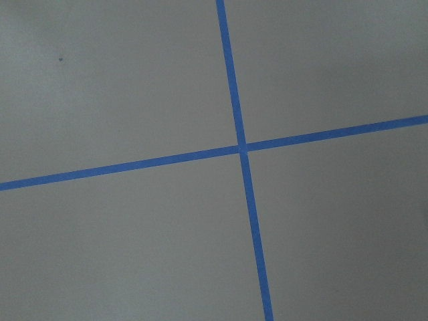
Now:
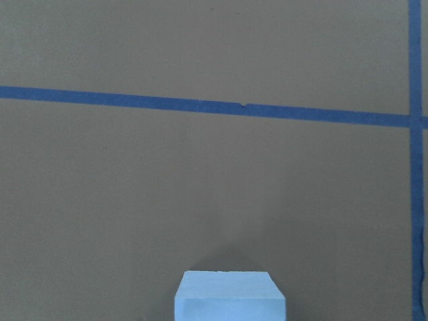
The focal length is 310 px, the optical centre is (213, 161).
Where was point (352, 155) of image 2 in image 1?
out of view
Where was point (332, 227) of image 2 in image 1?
out of view
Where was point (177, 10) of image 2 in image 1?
[384, 66]
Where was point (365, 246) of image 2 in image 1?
out of view
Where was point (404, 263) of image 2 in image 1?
out of view
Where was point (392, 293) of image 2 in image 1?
out of view
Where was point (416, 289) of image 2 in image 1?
out of view
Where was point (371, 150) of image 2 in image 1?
out of view
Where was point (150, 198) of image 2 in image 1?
[406, 190]
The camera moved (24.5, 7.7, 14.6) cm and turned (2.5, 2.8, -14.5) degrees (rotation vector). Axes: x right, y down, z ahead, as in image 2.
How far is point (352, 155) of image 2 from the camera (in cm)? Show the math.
Same point in image 1: out of view, so can't triangulate
Depth ≈ 23.8 cm
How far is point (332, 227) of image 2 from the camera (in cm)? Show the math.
Same point in image 1: out of view, so can't triangulate
Depth ≈ 23.1 cm
